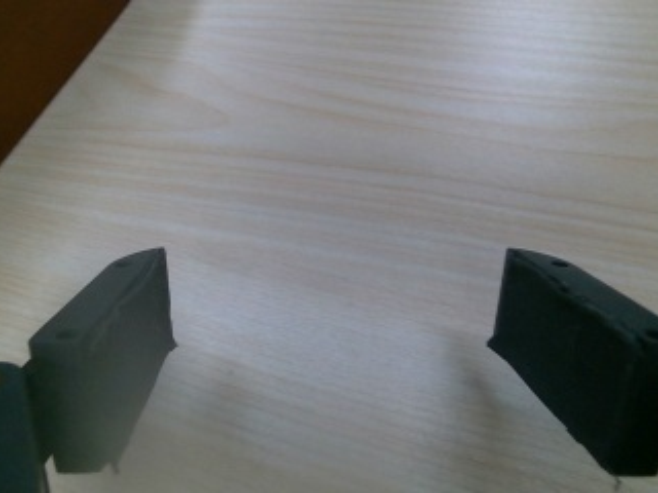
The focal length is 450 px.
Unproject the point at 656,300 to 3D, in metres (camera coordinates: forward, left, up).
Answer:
(0.128, -0.089, -0.015)

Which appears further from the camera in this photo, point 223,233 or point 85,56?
point 85,56

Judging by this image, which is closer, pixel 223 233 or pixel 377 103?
pixel 223 233

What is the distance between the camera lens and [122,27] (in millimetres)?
194

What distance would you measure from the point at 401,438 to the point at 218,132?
0.12 m

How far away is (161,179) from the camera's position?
151 millimetres

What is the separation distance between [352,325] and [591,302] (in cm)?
6.3

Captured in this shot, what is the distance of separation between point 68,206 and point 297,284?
8.5cm

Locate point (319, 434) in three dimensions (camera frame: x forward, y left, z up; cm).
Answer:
(11.1, 0.2, -4.7)

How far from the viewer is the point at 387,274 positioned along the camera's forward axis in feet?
0.43

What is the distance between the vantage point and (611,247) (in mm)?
136

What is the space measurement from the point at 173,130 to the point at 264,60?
4.8 cm

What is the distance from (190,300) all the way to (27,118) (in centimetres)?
10.6

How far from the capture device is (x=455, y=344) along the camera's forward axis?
122 millimetres

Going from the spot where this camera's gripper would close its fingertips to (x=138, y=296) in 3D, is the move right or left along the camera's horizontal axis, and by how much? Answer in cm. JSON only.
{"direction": "left", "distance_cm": 3.4}

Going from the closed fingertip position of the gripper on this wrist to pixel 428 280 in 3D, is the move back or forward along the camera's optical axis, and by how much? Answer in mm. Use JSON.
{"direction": "forward", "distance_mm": 19}

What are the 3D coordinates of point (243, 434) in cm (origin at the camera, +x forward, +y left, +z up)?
(11.1, 2.2, -4.7)

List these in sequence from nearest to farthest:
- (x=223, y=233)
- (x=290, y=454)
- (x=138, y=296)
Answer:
(x=138, y=296) → (x=290, y=454) → (x=223, y=233)

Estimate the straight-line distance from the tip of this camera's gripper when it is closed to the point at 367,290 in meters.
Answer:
0.02

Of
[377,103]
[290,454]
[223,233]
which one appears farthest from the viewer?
[377,103]

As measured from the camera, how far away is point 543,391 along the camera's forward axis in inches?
3.27

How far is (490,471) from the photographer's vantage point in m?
0.11

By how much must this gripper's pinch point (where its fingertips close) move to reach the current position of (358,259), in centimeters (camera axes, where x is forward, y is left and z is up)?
(2.2, -0.9, 0.2)

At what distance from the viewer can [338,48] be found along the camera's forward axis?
18.2 centimetres

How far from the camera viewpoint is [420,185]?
14.8 centimetres

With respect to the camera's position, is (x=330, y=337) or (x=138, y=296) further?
(x=330, y=337)

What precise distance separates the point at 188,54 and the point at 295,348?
13.4cm
